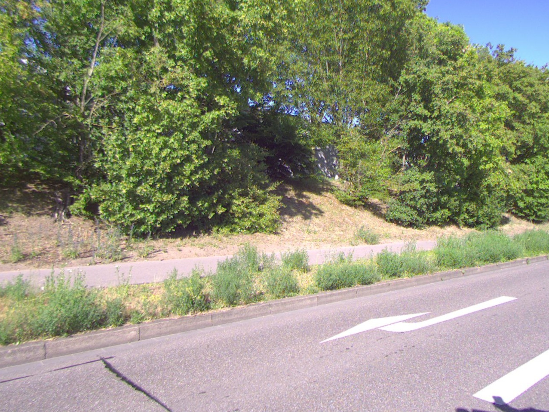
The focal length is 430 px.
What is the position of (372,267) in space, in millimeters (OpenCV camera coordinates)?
(1836, 1113, 8029)

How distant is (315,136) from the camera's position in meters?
16.7

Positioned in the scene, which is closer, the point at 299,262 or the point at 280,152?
the point at 299,262

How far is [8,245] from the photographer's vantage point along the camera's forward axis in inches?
329

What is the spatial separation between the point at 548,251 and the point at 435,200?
5076 millimetres

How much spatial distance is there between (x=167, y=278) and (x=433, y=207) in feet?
46.6

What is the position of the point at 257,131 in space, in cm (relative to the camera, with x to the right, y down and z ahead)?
(-72, -304, 1812)

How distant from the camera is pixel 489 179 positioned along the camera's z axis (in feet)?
69.5

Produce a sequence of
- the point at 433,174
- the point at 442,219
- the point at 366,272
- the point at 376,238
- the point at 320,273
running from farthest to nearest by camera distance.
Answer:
1. the point at 442,219
2. the point at 433,174
3. the point at 376,238
4. the point at 366,272
5. the point at 320,273

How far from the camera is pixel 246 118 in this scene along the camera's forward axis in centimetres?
1677

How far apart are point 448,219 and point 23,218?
1873cm

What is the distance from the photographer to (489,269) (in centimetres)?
1111

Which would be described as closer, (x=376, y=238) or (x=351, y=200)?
(x=376, y=238)

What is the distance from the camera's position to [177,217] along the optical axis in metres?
10.8

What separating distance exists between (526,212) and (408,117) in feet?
51.0

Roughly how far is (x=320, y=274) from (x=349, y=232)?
8.11m

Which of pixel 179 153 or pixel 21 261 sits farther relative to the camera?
pixel 179 153

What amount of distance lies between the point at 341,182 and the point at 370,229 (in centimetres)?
688

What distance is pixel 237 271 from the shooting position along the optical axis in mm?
7702

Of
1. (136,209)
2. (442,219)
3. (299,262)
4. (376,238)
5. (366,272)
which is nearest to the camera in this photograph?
(366,272)

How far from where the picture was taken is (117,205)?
9.82 m

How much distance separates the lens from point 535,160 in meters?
27.6

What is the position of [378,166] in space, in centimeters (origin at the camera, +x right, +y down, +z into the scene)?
(439, -159, 1798)
